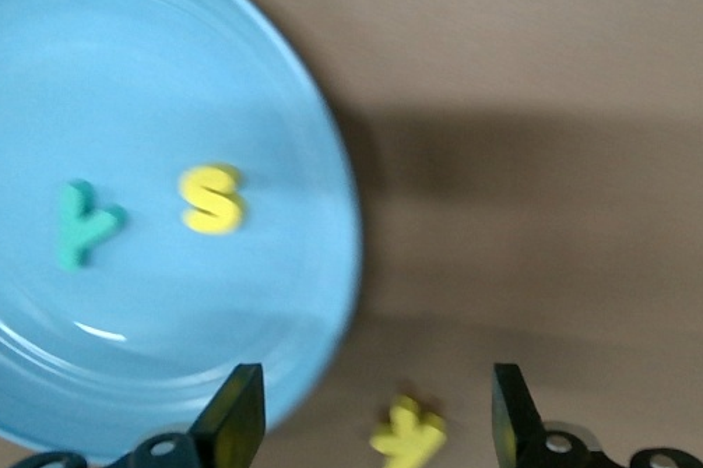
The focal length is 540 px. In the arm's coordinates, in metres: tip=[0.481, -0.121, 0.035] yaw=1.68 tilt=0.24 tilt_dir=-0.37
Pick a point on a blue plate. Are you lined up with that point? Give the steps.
Blue plate: pixel (119, 70)
Going straight down, the gripper lands at: (396, 311)
Error right in the picture ≈ -0.093 m
Error up in the picture ≈ 0.093 m
Picture right, in the arm's axes = (cos(yaw), sin(yaw)) = (cos(1.68), sin(1.68)) = (-0.109, 0.994)
Picture up, in the arm's axes = (-sin(yaw), cos(yaw)) = (-0.994, -0.109)
Move = error right * picture right + error up * picture up = -0.093 * (-0.109, 0.994) + 0.093 * (-0.994, -0.109) = (-0.082, -0.103) m
Goal = tip + move = (0.481, -0.121) + (-0.082, -0.103) = (0.399, -0.224) m
Length of the move = sqrt((-0.082)^2 + (-0.103)^2) = 0.132 m
Lined up (within 0.02 m)? 0.132 >= 0.02, so no
